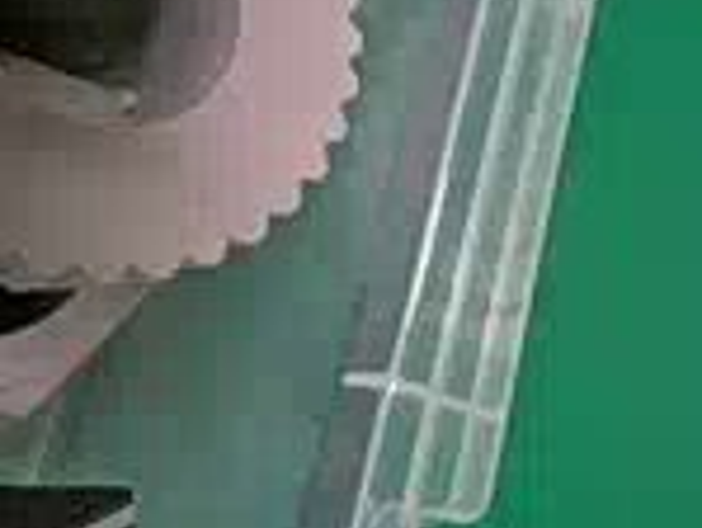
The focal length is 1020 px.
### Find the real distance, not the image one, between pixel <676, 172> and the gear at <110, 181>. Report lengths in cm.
approx 29.3 cm

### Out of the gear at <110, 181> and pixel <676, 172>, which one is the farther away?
Farther: pixel <676, 172>

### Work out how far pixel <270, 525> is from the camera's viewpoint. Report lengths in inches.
It's roughly 8.1 in from the lens.

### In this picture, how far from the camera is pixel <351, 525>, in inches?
7.2 in.

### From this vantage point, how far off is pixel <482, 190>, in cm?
I'd say 19.7 cm.

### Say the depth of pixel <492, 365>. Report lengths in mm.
Somewhere near 199 mm.

